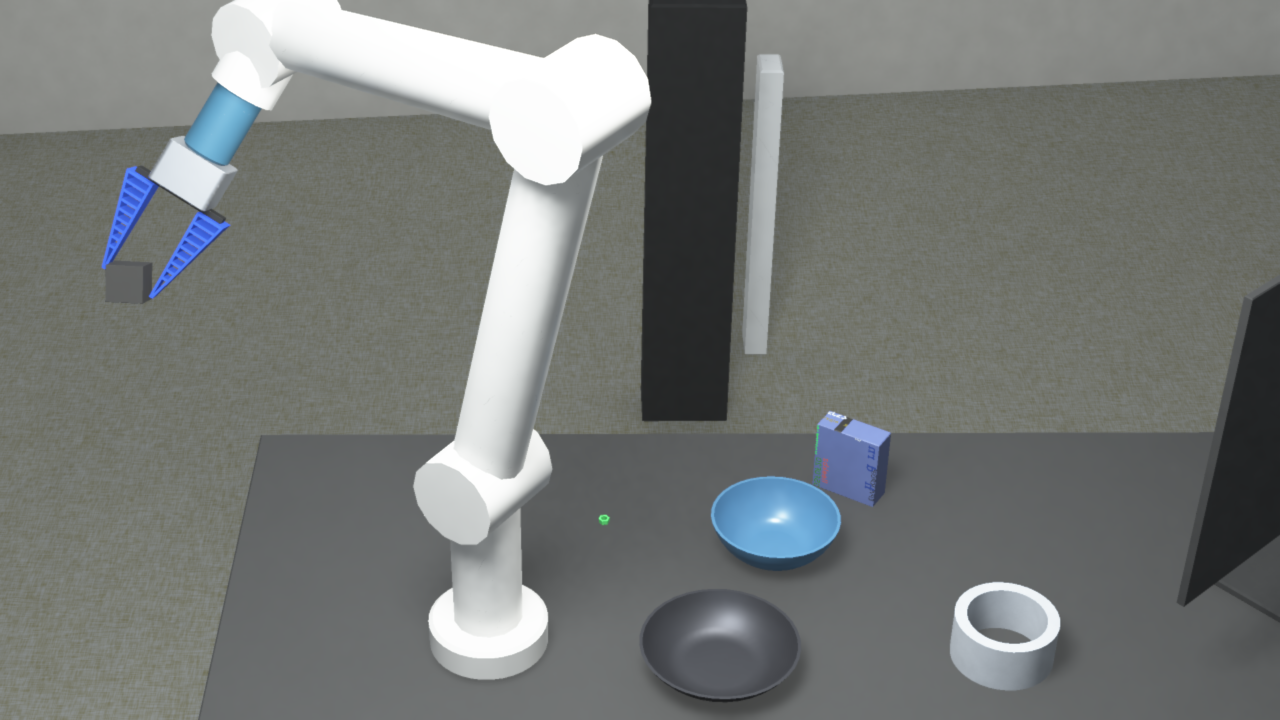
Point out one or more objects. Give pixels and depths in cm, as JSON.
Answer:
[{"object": "box", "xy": [851, 458], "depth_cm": 206.9}, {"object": "bowl", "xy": [720, 644], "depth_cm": 190.1}]

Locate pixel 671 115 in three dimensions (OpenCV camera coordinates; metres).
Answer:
(0.050, -0.392, 3.188)

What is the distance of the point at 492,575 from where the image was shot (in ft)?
5.963

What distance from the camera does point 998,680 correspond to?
1.856m

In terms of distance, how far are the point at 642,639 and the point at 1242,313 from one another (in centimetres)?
62.0

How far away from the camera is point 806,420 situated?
11.620 feet

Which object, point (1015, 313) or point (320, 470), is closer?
point (320, 470)

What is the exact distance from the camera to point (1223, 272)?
3.982 meters

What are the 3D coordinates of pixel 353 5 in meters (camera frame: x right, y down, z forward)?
(-0.622, -0.770, 4.324)

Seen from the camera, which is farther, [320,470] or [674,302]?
[674,302]

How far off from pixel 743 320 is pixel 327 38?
202.9 centimetres

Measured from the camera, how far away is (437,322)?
378.6 cm

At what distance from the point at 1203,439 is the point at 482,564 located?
33.95 inches

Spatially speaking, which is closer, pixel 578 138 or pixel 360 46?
pixel 578 138

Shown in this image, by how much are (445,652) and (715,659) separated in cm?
25.5

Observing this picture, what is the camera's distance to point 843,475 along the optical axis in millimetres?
2086

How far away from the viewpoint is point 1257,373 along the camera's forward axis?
5.568 ft

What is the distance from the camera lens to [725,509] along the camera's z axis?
2.033 m
